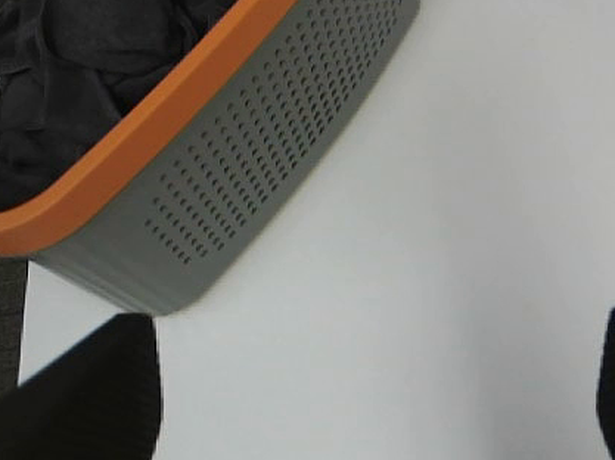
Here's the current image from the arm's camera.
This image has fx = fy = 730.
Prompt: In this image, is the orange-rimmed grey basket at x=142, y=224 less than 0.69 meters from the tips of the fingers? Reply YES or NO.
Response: YES

